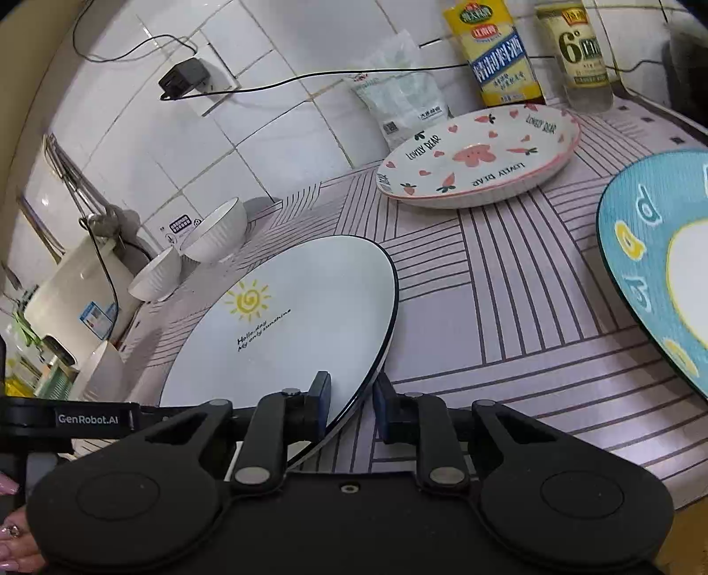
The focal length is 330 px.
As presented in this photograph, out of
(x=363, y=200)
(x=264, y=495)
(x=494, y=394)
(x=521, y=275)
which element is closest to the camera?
(x=264, y=495)

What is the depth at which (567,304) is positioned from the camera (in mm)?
144

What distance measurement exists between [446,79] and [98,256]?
0.673 metres

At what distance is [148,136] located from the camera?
1.469ft

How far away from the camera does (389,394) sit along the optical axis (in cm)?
11.1

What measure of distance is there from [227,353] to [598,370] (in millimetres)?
232

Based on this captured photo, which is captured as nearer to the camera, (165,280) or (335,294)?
(335,294)

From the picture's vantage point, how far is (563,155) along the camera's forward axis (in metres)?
0.181

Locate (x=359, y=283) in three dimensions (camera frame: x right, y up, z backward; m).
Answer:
(0.006, 0.015, -0.200)

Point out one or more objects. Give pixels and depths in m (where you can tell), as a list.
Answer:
- blue egg plate [659,266]
- pink bear plate [478,159]: 0.280 m
- rice cooker [75,283]: 0.465 m

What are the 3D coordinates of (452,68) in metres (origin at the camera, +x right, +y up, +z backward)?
(0.136, 0.311, -0.332)

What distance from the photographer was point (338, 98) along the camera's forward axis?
39.1 cm

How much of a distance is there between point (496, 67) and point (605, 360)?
0.329 metres

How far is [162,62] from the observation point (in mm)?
348

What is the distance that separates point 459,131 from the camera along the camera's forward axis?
320 mm

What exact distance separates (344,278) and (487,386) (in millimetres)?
113

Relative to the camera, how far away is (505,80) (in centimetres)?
27.2

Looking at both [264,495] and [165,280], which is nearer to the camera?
[264,495]
